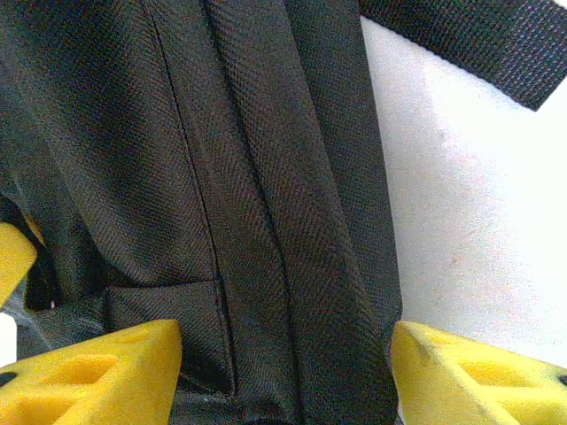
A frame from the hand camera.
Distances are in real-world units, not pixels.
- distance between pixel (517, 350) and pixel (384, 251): 6.1 cm
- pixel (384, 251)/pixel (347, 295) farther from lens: pixel (384, 251)
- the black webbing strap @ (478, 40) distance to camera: 10.8 cm
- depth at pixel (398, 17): 11.9 cm
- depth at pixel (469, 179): 12.1 cm
